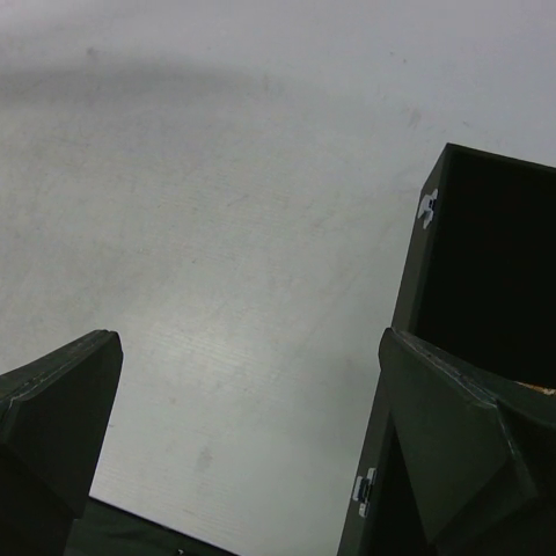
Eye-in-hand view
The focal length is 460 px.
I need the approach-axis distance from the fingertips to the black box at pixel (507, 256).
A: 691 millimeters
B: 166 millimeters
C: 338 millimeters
B
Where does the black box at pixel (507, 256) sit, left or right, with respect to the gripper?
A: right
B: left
A
